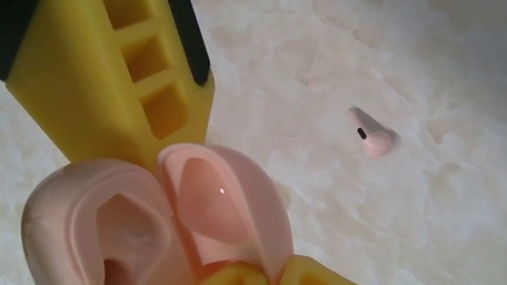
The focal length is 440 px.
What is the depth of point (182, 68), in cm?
9.5
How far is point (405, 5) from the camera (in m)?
0.27
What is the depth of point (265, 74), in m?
0.29
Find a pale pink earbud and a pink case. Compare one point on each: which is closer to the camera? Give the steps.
Pale pink earbud: pixel (377, 140), depth ≈ 24.9 cm
Pink case: pixel (112, 242), depth ≈ 8.7 cm
Comparison: 8.7 < 24.9
Answer: pink case
